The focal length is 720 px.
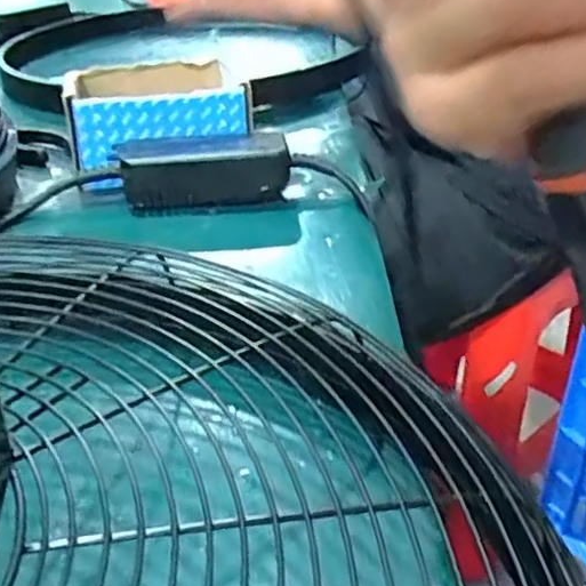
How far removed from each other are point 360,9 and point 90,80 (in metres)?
0.373

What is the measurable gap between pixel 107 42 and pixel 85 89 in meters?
0.423

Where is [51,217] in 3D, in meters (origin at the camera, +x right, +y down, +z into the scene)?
(-0.169, -0.053, 0.503)

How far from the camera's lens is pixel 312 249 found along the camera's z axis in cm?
45.7

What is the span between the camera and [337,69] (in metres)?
0.771

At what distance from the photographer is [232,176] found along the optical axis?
0.501 m

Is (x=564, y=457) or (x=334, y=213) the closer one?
(x=334, y=213)

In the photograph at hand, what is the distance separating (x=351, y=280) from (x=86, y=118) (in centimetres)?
23.3

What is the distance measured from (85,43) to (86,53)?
0.014m

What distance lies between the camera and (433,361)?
0.925 metres

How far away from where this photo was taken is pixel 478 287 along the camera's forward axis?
2.958ft

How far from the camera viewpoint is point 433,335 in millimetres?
911

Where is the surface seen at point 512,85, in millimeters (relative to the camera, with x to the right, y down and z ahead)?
(55, -52, 181)

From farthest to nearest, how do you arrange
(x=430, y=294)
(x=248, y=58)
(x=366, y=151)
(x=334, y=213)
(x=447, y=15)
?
1. (x=248, y=58)
2. (x=430, y=294)
3. (x=366, y=151)
4. (x=334, y=213)
5. (x=447, y=15)

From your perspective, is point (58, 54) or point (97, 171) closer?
point (97, 171)

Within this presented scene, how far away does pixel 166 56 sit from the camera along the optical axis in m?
1.000

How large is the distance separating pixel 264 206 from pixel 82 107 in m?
0.149

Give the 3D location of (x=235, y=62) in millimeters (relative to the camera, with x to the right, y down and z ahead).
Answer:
(-82, -329, 1027)

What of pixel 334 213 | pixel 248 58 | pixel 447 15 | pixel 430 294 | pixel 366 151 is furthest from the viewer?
pixel 248 58

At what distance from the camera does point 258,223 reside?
50.1 centimetres

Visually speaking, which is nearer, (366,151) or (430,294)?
(366,151)

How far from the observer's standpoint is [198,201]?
0.501 metres
